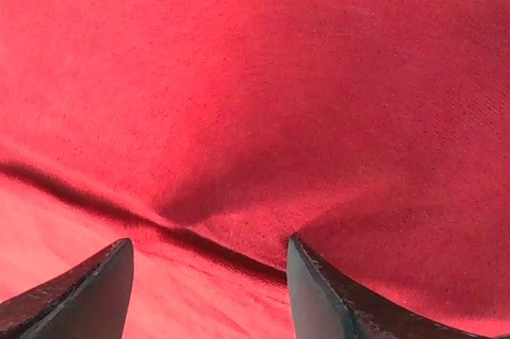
the blue tray seen at column 328, row 126 less than 7.6 centimetres from the end effector fingertips
(Y/N)
Don't guess: give "null" if it isn't shown.

null

Locate the cloth with one point. Don't guess: give "null" if it isn't shown.

column 226, row 103

